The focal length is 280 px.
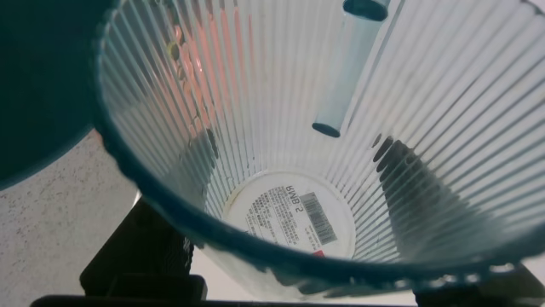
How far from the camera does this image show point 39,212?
0.864 feet

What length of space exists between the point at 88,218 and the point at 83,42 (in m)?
0.307

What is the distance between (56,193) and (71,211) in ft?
0.167

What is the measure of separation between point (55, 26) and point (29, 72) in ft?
0.081

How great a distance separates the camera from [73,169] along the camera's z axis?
27.8 cm

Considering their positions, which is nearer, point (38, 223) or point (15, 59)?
point (15, 59)

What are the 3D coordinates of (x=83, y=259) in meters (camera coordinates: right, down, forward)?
(-0.283, 0.156, 0.415)

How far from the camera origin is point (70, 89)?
13.0 centimetres

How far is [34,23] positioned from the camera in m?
0.127

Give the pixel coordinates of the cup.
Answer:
(289, 128)

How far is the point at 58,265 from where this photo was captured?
35.0 cm

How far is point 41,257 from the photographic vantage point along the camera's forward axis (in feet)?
1.005

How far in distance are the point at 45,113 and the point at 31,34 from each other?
38 millimetres

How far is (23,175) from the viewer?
112mm

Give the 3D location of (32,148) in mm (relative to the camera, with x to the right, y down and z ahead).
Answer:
(-102, -3, 117)

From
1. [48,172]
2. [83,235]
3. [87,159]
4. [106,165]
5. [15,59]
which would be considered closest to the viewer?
[15,59]

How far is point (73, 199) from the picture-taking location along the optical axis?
30.5cm

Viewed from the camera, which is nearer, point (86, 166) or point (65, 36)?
point (65, 36)
